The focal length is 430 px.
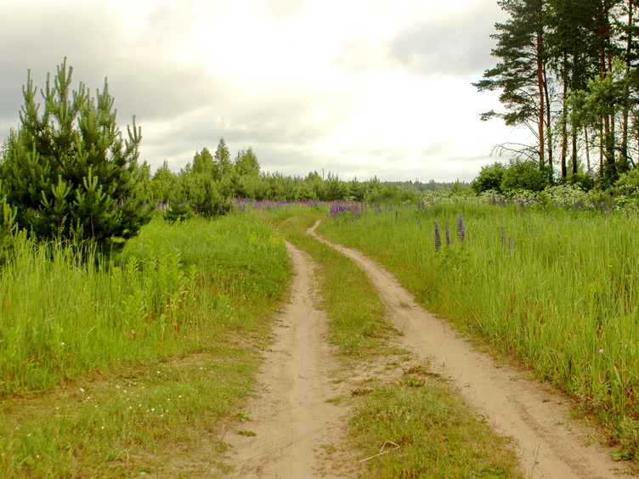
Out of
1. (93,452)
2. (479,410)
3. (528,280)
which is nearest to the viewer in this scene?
(93,452)

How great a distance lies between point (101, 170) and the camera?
8063 mm

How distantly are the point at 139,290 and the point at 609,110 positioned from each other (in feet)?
77.1

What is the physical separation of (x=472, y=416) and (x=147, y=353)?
12.5 ft

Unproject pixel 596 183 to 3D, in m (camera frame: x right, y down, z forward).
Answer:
(14.28, -2.86, 21.75)

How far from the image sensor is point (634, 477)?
2986 mm

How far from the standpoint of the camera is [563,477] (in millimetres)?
3064

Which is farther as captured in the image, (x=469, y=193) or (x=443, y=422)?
(x=469, y=193)

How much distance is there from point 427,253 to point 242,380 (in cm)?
722

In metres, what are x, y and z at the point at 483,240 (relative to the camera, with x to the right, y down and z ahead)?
(3.60, 0.03, 9.37)

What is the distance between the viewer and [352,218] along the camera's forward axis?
2135 centimetres

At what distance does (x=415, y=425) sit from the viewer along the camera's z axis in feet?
12.4

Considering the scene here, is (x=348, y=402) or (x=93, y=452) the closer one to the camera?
(x=93, y=452)

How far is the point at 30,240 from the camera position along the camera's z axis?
6959mm

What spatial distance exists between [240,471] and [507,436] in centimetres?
224

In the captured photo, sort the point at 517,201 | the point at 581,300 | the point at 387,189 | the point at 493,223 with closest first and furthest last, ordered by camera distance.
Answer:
the point at 581,300, the point at 493,223, the point at 517,201, the point at 387,189

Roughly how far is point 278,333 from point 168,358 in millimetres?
2242

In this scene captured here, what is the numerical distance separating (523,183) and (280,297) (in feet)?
70.3

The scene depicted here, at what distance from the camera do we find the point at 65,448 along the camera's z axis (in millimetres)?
3287

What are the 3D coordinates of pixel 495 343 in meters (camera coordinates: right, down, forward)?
(2.45, 1.44, 5.91)

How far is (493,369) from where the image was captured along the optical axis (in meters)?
5.18

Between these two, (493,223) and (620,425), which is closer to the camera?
(620,425)

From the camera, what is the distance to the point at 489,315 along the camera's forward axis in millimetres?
6402
